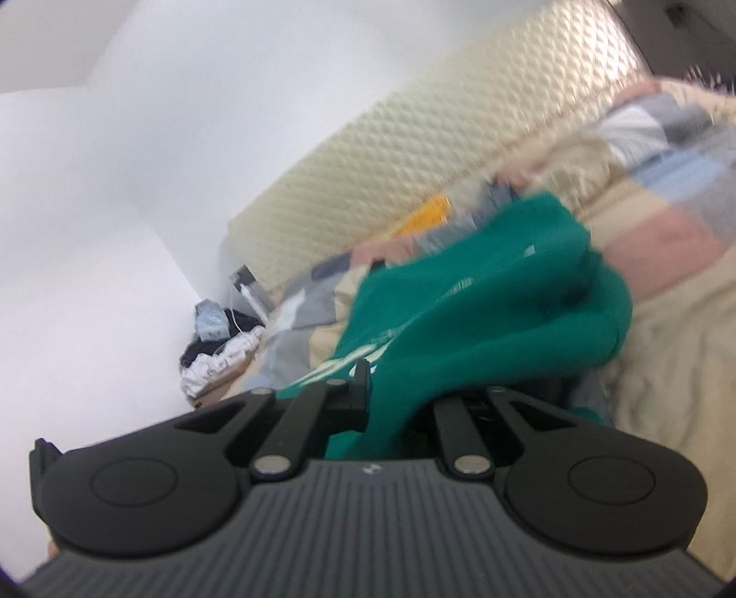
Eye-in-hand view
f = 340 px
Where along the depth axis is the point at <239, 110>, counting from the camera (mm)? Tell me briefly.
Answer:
Looking through the camera, the point at <239, 110> is about 1271mm away.
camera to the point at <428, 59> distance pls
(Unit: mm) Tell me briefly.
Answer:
Along the camera's viewing axis, the point at <428, 59> is 1044mm out.
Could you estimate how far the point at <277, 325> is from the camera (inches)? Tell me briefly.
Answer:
Measured from the camera, the point at <277, 325> is 42.6in away.
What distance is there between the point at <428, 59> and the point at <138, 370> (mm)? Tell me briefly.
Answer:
A string stretched from the point at <428, 59> to the point at <138, 370> would measure 1751mm.
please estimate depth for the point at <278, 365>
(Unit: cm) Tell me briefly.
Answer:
From the viewpoint of this photo, the point at <278, 365> is 89.0cm away.
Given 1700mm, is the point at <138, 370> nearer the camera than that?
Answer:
yes
